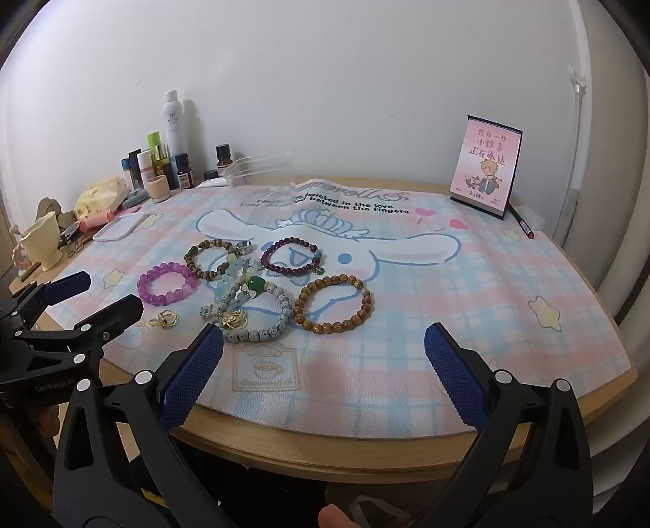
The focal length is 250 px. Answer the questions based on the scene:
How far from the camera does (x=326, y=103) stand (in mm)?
439

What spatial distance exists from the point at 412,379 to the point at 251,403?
105 mm

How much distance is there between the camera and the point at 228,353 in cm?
16.1

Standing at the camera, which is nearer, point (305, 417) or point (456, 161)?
point (305, 417)

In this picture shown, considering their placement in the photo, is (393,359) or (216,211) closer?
(393,359)

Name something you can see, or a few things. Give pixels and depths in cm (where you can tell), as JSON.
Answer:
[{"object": "dark red bead bracelet", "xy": [291, 258]}, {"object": "speckled white bracelet", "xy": [260, 320]}, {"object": "amber-brown bead bracelet", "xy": [333, 305]}, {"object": "pink picture card", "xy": [485, 164], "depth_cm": 32.4}, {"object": "green bead", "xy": [255, 283], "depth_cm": 20.4}]

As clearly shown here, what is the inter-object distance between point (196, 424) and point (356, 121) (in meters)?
0.530

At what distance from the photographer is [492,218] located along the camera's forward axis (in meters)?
0.339

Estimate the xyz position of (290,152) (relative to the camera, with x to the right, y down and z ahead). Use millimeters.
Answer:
(-72, -227, 507)

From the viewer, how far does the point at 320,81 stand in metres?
0.413

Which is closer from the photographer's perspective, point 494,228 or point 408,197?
point 494,228

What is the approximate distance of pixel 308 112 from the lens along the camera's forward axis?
1.492 feet

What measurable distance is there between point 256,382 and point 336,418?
56 mm

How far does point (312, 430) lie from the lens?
0.119 meters

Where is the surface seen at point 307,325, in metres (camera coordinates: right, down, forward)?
(-0.012, 0.051, 0.182)

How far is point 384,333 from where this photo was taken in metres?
0.179

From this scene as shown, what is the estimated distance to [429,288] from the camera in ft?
0.713

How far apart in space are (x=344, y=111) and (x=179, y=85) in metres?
0.410
